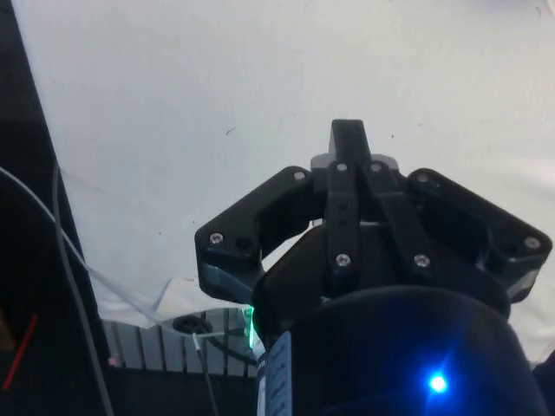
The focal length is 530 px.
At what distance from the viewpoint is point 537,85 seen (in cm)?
58.9

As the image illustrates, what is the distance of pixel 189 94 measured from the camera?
2.029 ft

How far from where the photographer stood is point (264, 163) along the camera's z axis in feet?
2.247

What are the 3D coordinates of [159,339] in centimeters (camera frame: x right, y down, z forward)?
(-22.4, 23.0, 99.7)

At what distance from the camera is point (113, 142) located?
26.54 inches

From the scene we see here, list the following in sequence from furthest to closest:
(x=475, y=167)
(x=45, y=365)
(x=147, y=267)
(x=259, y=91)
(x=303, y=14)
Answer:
(x=45, y=365) > (x=147, y=267) > (x=475, y=167) > (x=259, y=91) > (x=303, y=14)

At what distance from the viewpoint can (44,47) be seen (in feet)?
1.922

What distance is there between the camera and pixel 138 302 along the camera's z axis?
90.6 centimetres

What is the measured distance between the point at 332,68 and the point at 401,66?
0.075 metres

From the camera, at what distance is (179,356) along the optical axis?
3.401 feet

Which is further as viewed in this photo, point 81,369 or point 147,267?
point 81,369

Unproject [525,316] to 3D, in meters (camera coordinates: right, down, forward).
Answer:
(0.406, 0.164, 0.875)

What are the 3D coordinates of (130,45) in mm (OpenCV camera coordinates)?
(-162, -188, 579)

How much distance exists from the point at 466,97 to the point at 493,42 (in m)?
0.068

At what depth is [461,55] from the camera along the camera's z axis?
1.866ft

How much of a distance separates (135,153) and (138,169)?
2.6cm

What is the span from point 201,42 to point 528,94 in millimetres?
367

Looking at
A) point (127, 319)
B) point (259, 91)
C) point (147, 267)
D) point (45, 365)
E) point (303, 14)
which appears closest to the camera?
point (303, 14)

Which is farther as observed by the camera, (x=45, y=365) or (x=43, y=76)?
(x=45, y=365)

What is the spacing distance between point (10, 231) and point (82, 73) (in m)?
0.438

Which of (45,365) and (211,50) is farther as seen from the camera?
(45,365)

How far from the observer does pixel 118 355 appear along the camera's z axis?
41.11 inches

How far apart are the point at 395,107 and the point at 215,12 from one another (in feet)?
0.750
